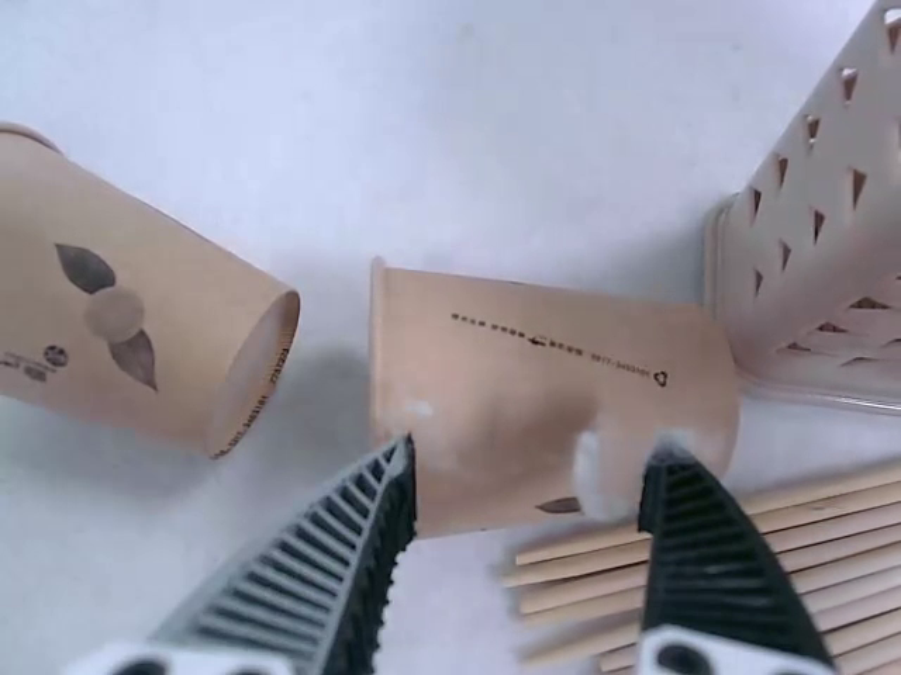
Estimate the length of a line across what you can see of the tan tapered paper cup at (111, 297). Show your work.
Real size: about 5.5 cm
Opposite edges: (46, 406), (163, 214)
Apparent size = sqrt((163 - 46)^2 + (406 - 214)^2) = 225 px
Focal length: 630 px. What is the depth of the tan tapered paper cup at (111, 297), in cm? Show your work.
Distance = focal length * real size / apparent size = 630 * 5.5 / 225 = 15.4 cm
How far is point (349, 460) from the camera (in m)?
0.196
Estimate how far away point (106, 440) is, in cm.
20.0
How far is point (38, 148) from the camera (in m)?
0.164
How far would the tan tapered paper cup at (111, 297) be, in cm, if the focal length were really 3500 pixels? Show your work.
Distance = focal length * real size / apparent size = 3500 * 5.5 / 225 = 85.6 cm
